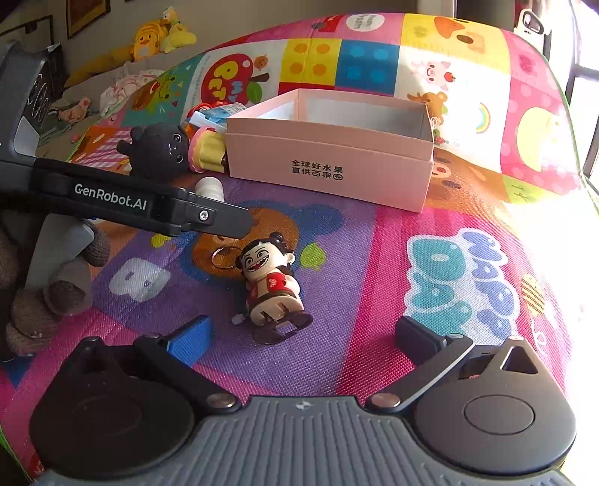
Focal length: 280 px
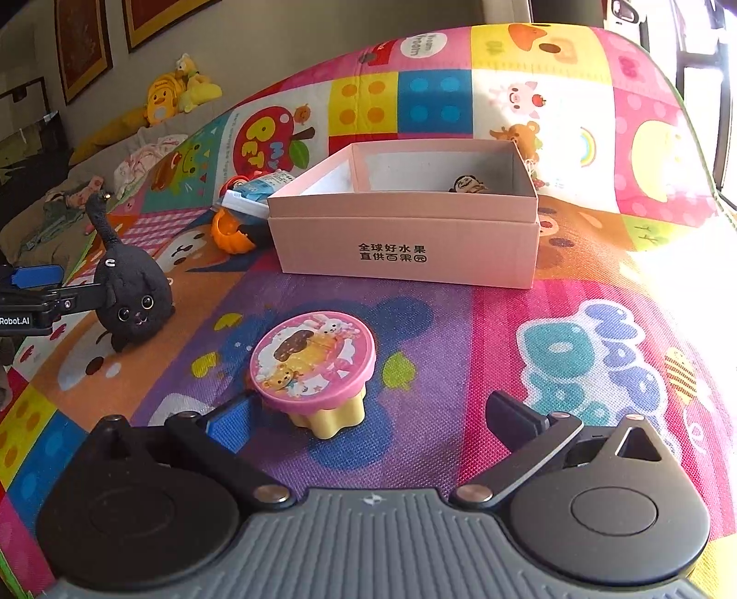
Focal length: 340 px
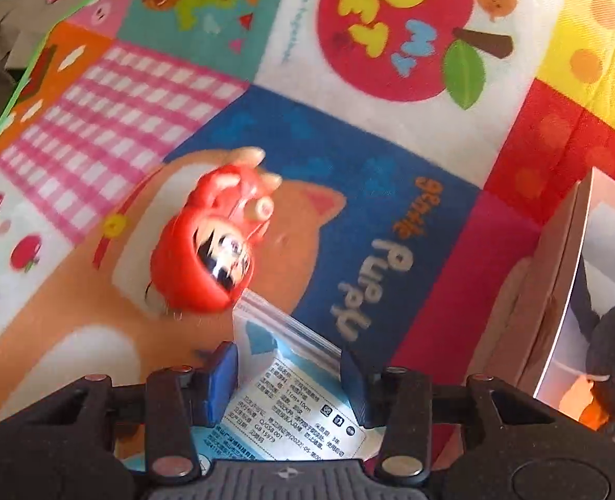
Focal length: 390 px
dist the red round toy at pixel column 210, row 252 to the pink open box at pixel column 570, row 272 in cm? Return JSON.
{"answer_cm": 16}
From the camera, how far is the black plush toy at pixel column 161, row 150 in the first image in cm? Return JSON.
{"answer_cm": 24}
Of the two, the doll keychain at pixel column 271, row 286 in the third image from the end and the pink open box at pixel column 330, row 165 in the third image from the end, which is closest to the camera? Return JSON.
{"answer": "doll keychain"}
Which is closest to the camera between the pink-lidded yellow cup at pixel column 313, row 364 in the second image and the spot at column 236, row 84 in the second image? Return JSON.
{"answer": "pink-lidded yellow cup at pixel column 313, row 364 in the second image"}
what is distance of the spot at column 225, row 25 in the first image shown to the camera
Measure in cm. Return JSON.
{"answer_cm": 104}
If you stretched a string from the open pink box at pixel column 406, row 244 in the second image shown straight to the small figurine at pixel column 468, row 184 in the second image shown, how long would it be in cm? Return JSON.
{"answer_cm": 15}
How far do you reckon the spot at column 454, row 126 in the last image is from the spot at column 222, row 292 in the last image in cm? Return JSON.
{"answer_cm": 20}
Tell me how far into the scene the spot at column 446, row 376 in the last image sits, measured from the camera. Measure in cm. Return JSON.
{"answer_cm": 19}
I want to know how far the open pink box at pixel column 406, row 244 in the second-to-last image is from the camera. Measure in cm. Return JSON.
{"answer_cm": 24}
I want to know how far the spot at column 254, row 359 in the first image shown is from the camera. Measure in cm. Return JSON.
{"answer_cm": 14}
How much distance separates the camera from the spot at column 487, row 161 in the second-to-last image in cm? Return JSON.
{"answer_cm": 35}
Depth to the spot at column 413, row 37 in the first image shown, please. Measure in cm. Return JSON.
{"answer_cm": 35}
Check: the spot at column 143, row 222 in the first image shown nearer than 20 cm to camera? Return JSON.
{"answer": true}
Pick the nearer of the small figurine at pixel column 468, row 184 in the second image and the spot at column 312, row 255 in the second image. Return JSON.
{"answer": "spot at column 312, row 255 in the second image"}
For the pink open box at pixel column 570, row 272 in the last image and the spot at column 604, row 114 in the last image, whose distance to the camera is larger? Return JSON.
{"answer": "spot at column 604, row 114 in the last image"}
